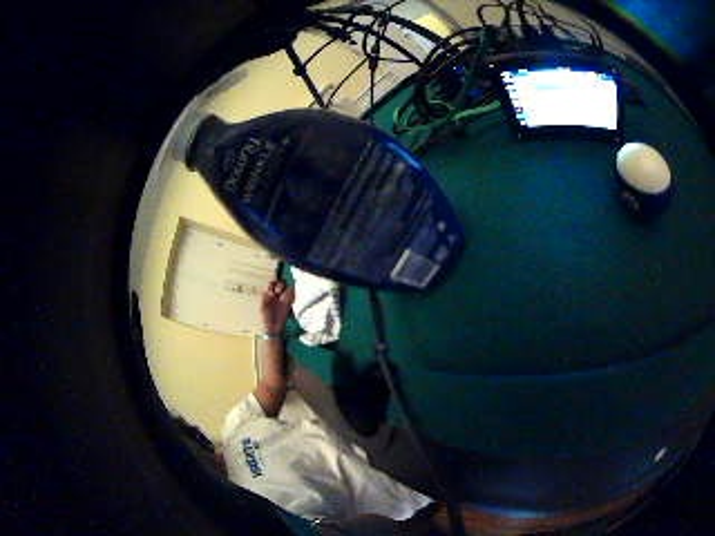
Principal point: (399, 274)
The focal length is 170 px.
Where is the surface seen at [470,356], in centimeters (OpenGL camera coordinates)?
(6.1, -7.2, -13.2)

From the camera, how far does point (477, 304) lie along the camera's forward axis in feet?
0.458

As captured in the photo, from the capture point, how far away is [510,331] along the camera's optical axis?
0.114 metres

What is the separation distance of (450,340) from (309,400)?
0.328 meters

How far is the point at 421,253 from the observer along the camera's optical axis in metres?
0.135

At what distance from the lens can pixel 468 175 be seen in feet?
0.580

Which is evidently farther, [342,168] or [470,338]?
[470,338]

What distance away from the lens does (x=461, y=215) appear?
0.173m

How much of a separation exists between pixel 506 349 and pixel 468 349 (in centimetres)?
3.3

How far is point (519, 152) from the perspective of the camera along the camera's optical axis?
132 mm

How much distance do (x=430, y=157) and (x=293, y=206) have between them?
0.798ft

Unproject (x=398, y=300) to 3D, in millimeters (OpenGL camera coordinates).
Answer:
(-2, -32, -206)

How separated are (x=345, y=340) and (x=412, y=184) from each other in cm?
26.0

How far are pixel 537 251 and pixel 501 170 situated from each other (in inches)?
3.92

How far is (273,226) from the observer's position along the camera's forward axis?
74mm

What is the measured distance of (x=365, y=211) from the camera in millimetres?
97

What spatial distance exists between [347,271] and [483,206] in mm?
145

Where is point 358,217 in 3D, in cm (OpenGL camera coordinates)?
(-2.5, 3.4, -9.7)

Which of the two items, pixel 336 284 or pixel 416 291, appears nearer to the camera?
pixel 416 291

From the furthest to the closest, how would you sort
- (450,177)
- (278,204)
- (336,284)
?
1. (336,284)
2. (450,177)
3. (278,204)

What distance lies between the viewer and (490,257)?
141mm

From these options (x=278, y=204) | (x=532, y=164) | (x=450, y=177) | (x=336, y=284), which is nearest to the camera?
(x=278, y=204)
